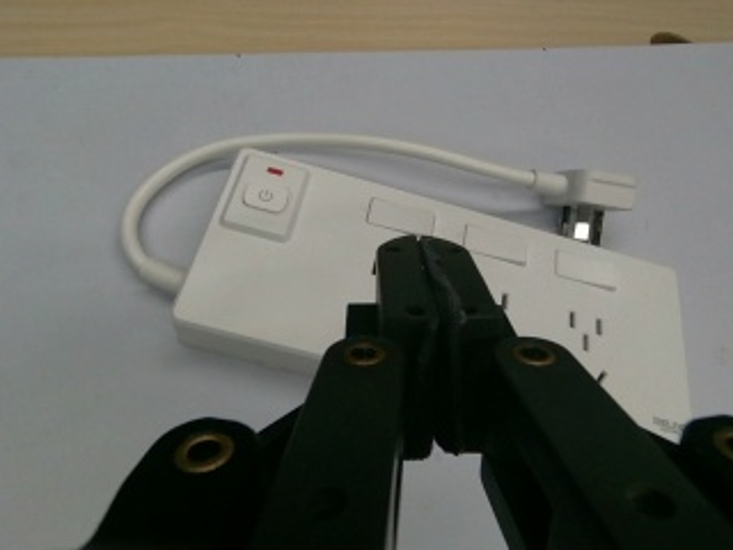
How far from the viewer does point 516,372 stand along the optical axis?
0.07 meters

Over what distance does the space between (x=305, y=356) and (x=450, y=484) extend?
78 millimetres

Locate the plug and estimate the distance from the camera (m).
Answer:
(589, 195), 0.233 m

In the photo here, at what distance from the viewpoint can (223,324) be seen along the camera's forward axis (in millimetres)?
186

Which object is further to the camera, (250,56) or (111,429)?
(250,56)

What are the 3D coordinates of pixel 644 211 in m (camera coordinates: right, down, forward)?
(0.159, -0.036, 0.277)

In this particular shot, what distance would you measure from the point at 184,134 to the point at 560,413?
236 mm

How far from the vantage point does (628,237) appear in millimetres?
268

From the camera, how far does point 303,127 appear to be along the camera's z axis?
264mm

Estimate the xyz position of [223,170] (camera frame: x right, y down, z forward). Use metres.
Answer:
(-0.069, -0.050, 0.243)

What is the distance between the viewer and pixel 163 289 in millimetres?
211

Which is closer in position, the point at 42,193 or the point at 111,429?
the point at 111,429

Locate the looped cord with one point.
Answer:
[143, 191]

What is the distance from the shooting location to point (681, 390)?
0.668 feet

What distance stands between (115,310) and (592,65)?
1.057 feet

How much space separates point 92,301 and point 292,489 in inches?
7.29

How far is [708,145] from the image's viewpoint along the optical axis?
31.3 centimetres

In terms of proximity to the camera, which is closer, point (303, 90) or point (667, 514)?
point (667, 514)

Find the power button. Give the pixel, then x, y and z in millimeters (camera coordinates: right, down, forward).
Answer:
(264,205), at (-42, -29, 207)

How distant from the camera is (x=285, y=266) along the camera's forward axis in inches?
7.84
